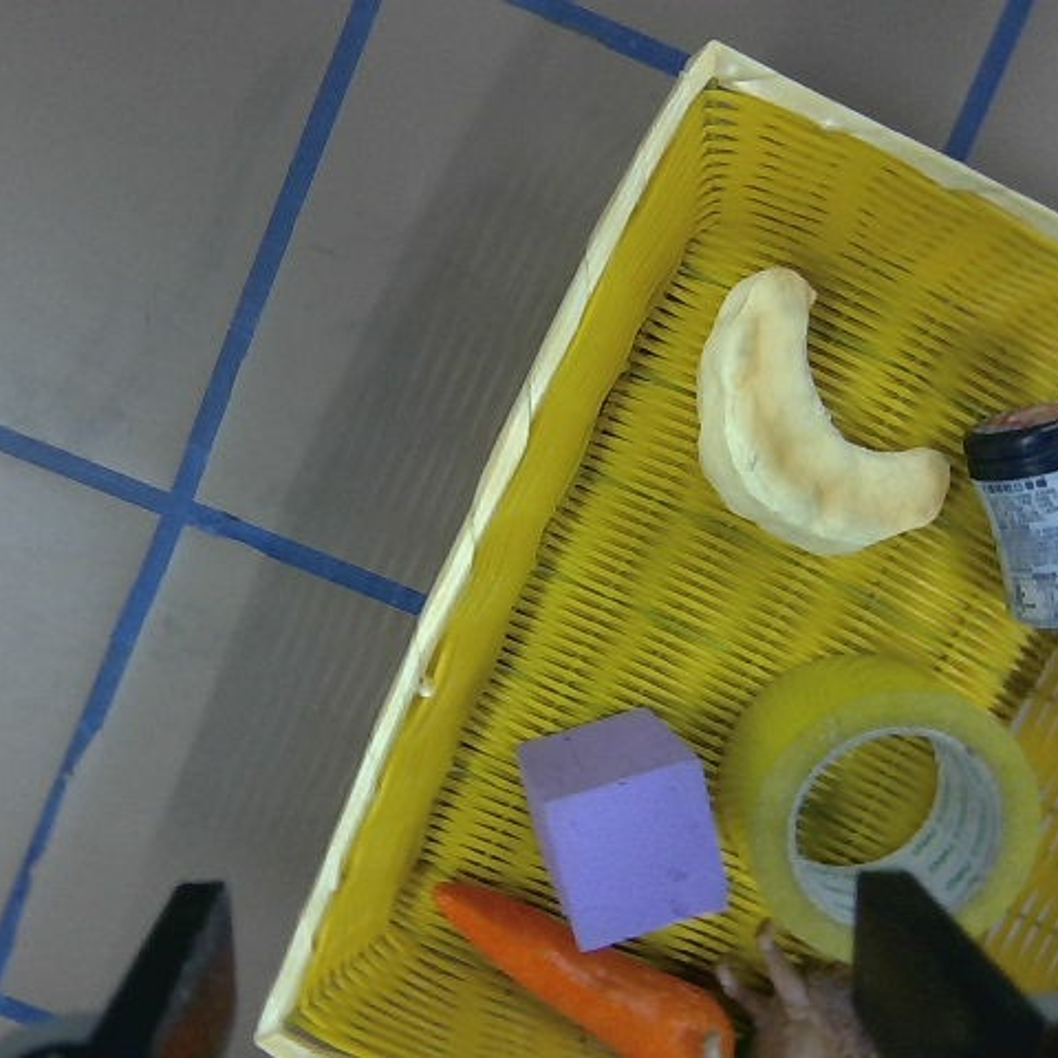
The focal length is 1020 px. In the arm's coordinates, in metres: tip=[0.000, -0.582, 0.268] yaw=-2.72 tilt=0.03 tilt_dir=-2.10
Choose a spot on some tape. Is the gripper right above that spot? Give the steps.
Tape: at (832, 706)
Where the gripper would land: (481, 634)
Gap right in the picture: about 0.129 m
Gap up in the picture: about -0.028 m
Picture right, in the arm's axes = (cos(yaw), sin(yaw)) = (cos(-2.72), sin(-2.72)) = (-0.912, -0.409)
Picture up, in the arm's axes = (-sin(yaw), cos(yaw)) = (0.409, -0.912)
Move = gap right * picture right + gap up * picture up = 0.129 * (-0.912, -0.409) + (-0.028) * (0.409, -0.912) = (-0.129, -0.027) m
New position = tip + move = (0.000, -0.582) + (-0.129, -0.027) = (-0.129, -0.609) m
Length of the move = sqrt((-0.129)^2 + (-0.027)^2) = 0.132 m
Lined up (within 0.02 m)? 0.132 >= 0.02, so no
